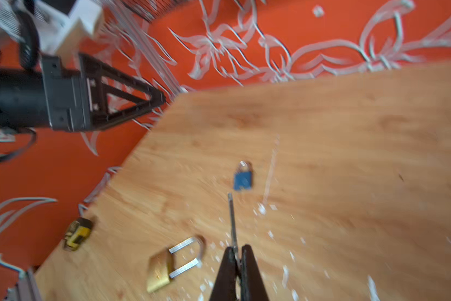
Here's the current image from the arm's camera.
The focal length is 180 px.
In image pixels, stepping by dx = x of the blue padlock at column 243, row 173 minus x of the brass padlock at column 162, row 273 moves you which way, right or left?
right
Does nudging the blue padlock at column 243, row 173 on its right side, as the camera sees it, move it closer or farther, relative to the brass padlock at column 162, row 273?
closer
